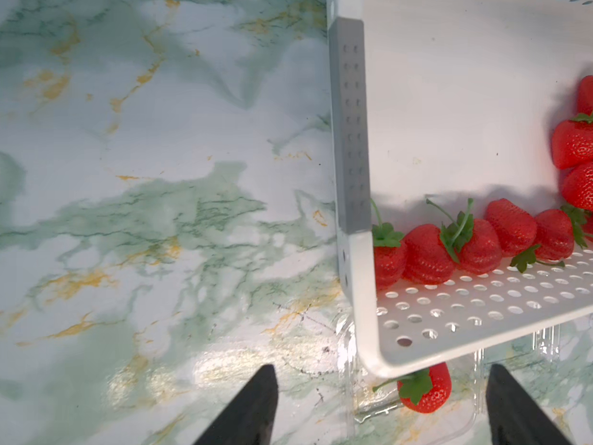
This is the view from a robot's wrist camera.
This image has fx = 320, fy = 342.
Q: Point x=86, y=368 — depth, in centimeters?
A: ~20.9 centimeters
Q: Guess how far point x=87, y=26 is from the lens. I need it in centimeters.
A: ~18.2 centimeters
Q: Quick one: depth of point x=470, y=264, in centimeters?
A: ~20.3 centimeters
